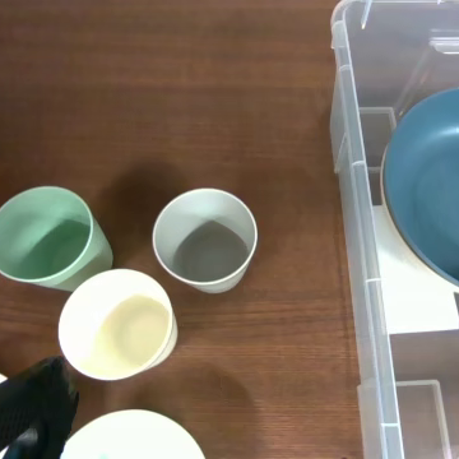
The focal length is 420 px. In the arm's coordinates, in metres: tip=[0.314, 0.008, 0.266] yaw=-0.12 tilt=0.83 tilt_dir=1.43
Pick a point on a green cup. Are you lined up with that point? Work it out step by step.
Green cup: pixel (49, 250)
Spot straight below the gripper: (265, 389)
Error right in the picture ≈ -0.195 m
Error up in the picture ≈ 0.113 m
Picture right, in the arm's axes = (cos(yaw), sin(yaw)) = (cos(-0.12), sin(-0.12)) = (0.993, -0.120)
Picture up, in the arm's axes = (-sin(yaw), cos(yaw)) = (0.120, 0.993)
Move = error right × picture right + error up × picture up = -0.195 × (0.993, -0.120) + 0.113 × (0.120, 0.993) = (-0.180, 0.136) m
Target = tip + move = (0.314, 0.008) + (-0.180, 0.136) = (0.134, 0.144) m
Length of the move = √((-0.180)² + 0.136²) = 0.226 m
Lined up (within 0.02 m)? 0.226 ≥ 0.02, so no
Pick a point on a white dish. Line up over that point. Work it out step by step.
White dish: pixel (130, 434)
Spot straight below the gripper: (265, 389)
Error right in the picture ≈ -0.104 m
Error up in the picture ≈ -0.034 m
Picture right, in the arm's axes = (cos(yaw), sin(yaw)) = (cos(-0.12), sin(-0.12)) = (0.993, -0.120)
Picture up, in the arm's axes = (-sin(yaw), cos(yaw)) = (0.120, 0.993)
Move = error right × picture right + error up × picture up = -0.104 × (0.993, -0.120) + (-0.034) × (0.120, 0.993) = (-0.107, -0.021) m
Target = tip + move = (0.314, 0.008) + (-0.107, -0.021) = (0.207, -0.013) m
Length of the move = √((-0.107)² + (-0.021)²) = 0.109 m
Lined up before the move (within 0.02 m)? 0.109 ≥ 0.02, so no
